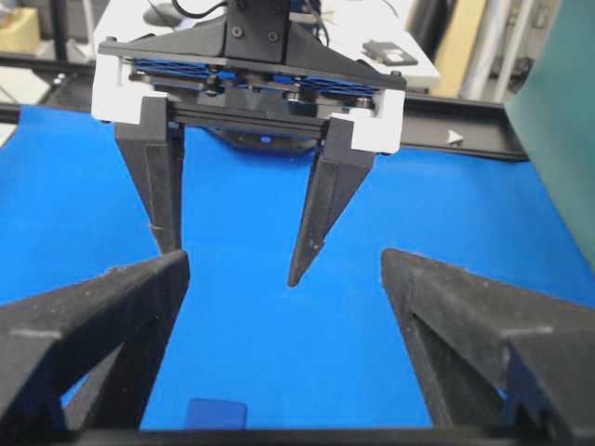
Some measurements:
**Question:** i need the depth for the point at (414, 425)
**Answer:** 47.2 cm from the camera.

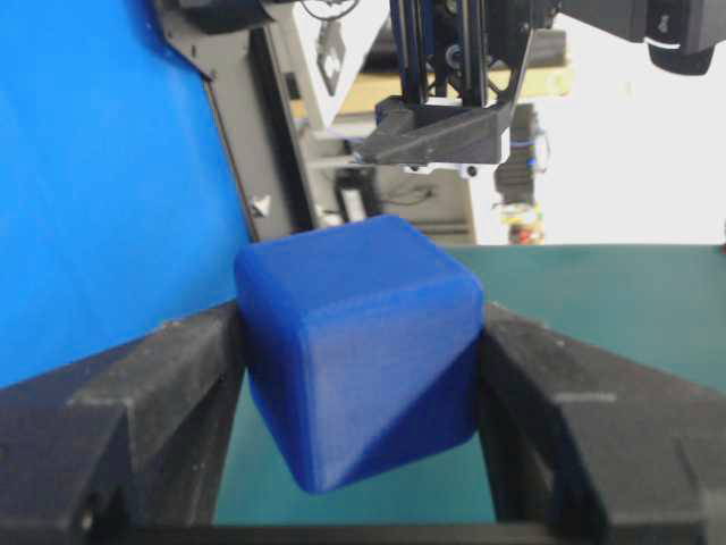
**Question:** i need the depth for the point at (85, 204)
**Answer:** 56.3 cm from the camera.

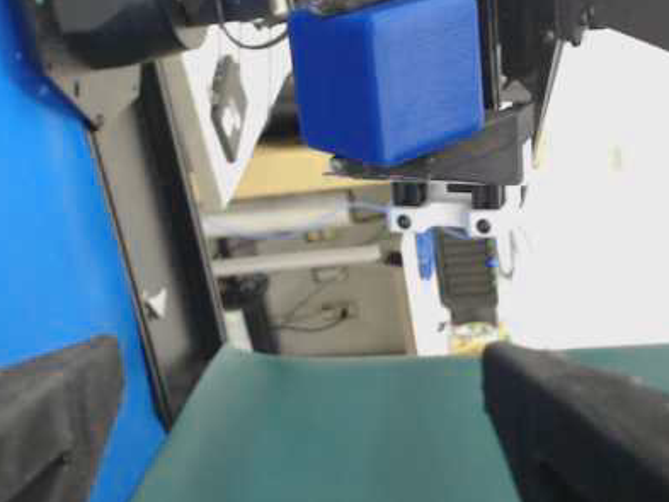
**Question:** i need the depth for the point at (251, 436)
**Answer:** 90.8 cm from the camera.

